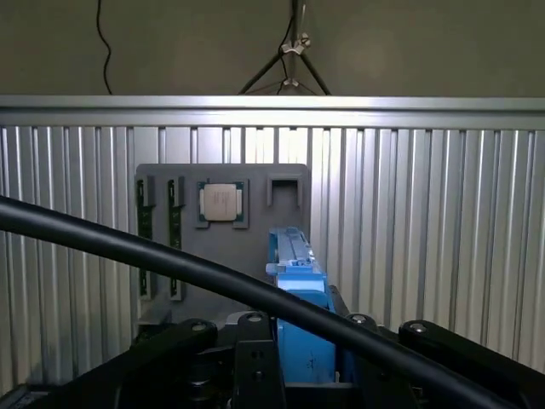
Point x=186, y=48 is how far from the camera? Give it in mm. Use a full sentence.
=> Looking through the camera, point x=186, y=48 is about 1225 mm away.
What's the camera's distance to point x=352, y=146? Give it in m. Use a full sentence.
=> Point x=352, y=146 sits 0.401 m from the camera.
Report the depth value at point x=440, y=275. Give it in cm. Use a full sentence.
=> Point x=440, y=275 appears at a camera distance of 41.0 cm.
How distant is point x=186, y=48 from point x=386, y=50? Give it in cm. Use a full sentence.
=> The distance separating point x=386, y=50 and point x=186, y=48 is roughly 73.6 cm.
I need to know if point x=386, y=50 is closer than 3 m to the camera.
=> Yes
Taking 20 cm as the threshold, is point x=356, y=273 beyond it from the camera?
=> Yes
